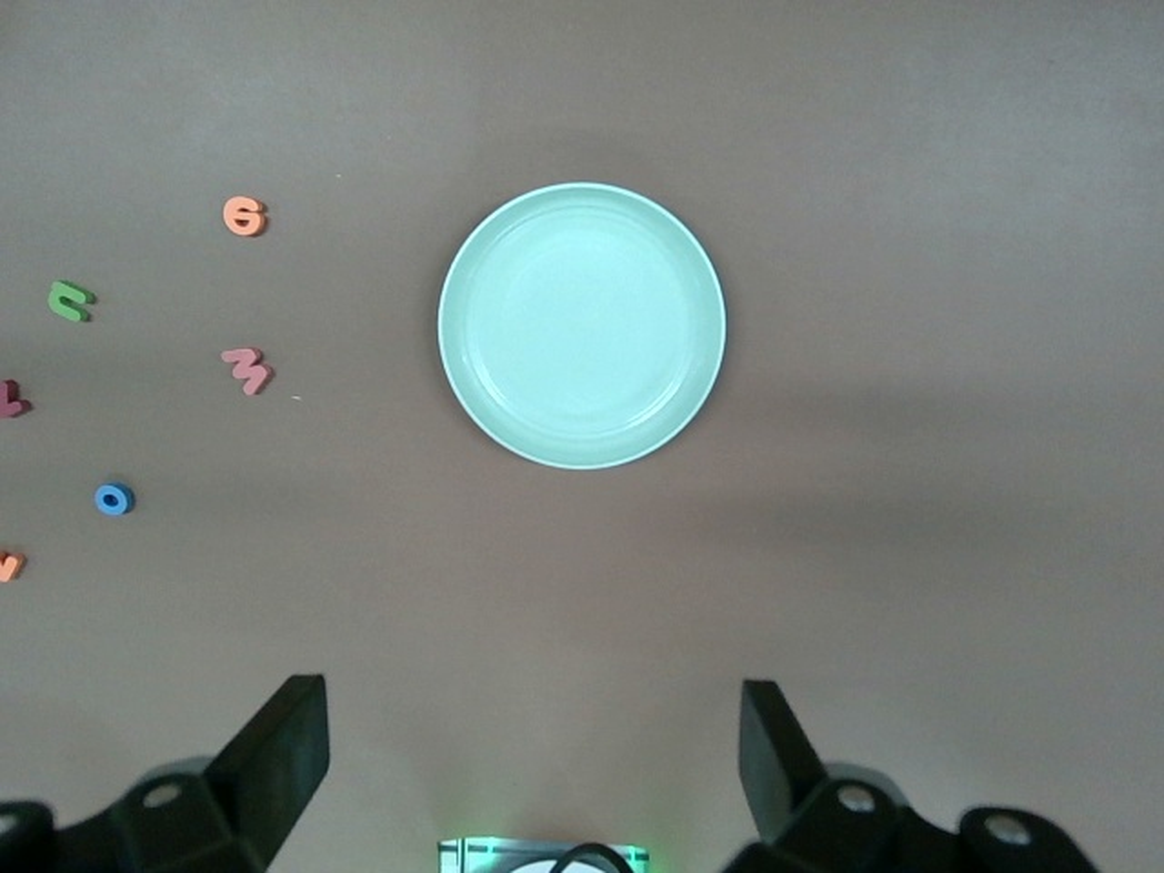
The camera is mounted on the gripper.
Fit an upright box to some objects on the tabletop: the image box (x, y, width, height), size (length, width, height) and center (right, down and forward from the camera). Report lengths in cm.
light turquoise plate: [438, 184, 288, 285], [19.3, 19.1, 1.9], [0.0, -7.5, 50.1] cm

